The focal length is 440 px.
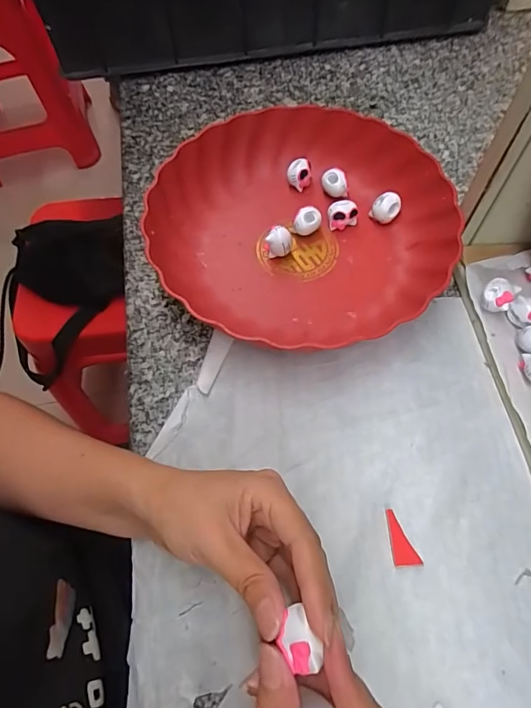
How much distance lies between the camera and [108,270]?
0.619 m

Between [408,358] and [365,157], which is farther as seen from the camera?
[365,157]

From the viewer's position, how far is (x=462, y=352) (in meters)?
0.339

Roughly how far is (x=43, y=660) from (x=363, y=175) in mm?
432

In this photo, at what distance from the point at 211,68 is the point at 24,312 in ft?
1.453

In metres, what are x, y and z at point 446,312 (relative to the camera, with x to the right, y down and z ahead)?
(0.145, -0.033, 0.354)

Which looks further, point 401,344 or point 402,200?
point 402,200

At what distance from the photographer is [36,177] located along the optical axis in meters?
1.635

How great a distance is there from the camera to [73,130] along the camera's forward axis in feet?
5.202

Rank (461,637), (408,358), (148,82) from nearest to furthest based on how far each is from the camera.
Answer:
(461,637) → (408,358) → (148,82)

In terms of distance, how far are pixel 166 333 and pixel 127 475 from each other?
13.4 centimetres

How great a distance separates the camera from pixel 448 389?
32.6 cm

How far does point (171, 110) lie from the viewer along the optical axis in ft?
1.603

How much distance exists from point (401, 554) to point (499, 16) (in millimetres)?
663

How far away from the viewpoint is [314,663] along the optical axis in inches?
7.11

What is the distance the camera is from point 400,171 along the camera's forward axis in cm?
39.1

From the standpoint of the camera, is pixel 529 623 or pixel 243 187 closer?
pixel 529 623

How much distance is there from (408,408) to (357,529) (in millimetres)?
93

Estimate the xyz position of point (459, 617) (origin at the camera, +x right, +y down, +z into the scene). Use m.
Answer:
(0.114, 0.155, 0.260)

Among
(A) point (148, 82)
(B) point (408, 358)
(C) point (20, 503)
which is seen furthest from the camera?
(A) point (148, 82)

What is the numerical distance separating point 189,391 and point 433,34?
53.3 cm

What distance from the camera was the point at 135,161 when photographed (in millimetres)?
451

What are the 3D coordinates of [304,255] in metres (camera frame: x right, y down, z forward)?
(0.034, -0.086, 0.385)
